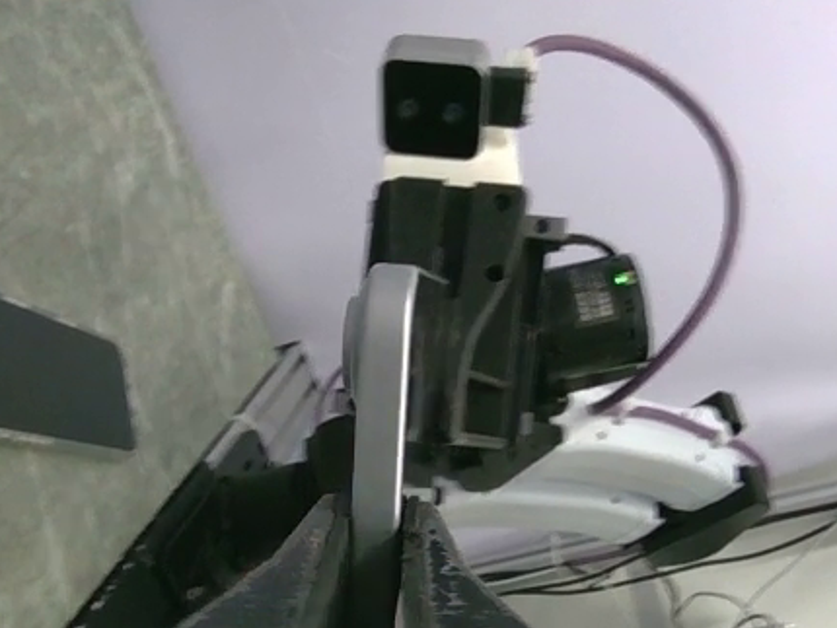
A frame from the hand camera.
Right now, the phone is 337 millimeters from the gripper tips.
